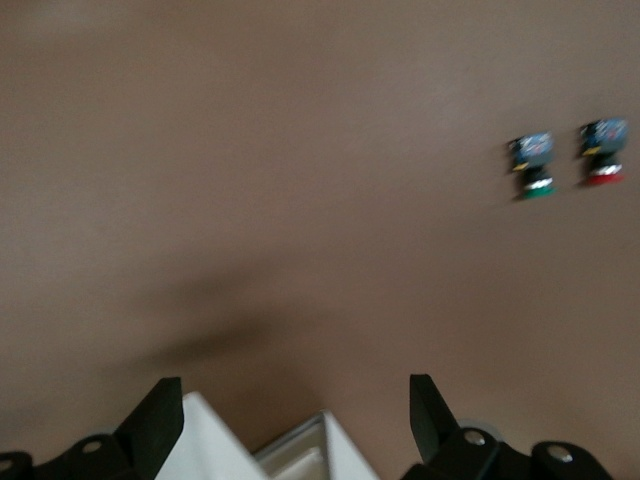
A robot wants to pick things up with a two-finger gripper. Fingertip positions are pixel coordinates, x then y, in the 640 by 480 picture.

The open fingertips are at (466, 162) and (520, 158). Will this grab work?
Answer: No

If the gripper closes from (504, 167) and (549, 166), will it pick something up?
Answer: Yes

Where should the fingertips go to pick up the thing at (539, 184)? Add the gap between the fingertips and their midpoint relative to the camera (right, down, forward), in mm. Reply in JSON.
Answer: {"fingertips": [[529, 131], [532, 200]], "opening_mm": 88, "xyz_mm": [269, -97, 495]}

